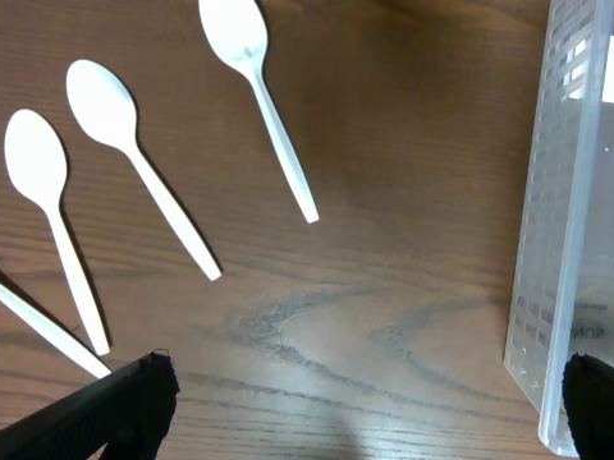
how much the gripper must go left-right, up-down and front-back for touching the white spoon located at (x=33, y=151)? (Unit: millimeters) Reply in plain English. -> 217 millimeters to the left, 0 millimeters up and 193 millimeters forward, gripper frame.
